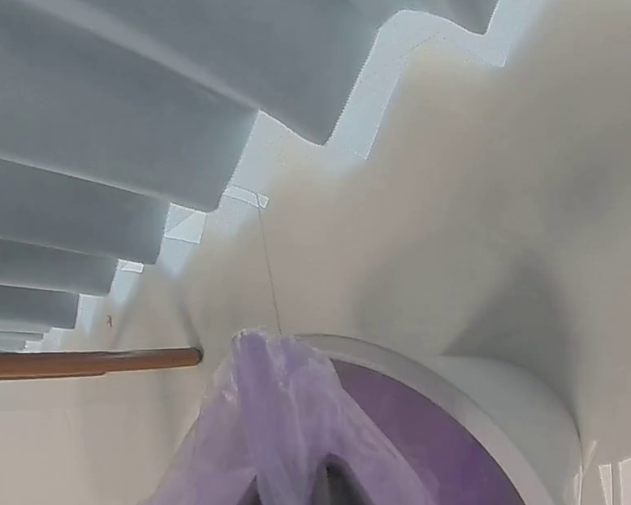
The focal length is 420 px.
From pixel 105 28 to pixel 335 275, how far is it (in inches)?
12.96

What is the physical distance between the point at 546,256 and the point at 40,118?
0.486 metres

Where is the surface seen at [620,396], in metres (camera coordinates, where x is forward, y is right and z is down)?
(0.280, 0.242, 0.114)

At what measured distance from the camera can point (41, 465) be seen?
0.974m

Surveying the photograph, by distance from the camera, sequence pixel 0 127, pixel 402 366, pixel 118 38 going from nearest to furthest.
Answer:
pixel 402 366
pixel 118 38
pixel 0 127

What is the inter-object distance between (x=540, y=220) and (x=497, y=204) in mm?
43

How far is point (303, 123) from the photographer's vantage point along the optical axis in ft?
1.396

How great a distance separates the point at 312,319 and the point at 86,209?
35.3 cm

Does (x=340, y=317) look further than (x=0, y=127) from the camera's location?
Yes

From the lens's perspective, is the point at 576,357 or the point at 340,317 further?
the point at 340,317

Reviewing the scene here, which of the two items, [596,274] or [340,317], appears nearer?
[596,274]

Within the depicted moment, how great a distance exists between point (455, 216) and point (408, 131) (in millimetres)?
111

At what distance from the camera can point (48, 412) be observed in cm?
96.2

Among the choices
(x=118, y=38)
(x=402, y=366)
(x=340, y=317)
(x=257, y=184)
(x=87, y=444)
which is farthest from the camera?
(x=87, y=444)

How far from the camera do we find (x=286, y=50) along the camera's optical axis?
1.216 feet

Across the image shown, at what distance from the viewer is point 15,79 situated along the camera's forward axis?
324 mm

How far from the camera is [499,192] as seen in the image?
370mm

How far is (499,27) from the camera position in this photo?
15.14 inches

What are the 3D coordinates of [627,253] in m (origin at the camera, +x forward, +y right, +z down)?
(0.294, 0.252, 0.001)

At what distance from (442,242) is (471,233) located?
0.030 metres

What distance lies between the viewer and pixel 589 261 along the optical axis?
31.3 centimetres

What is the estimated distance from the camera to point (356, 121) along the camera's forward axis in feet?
1.593

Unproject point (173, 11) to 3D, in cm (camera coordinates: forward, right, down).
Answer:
(28.4, -10.7, -18.2)
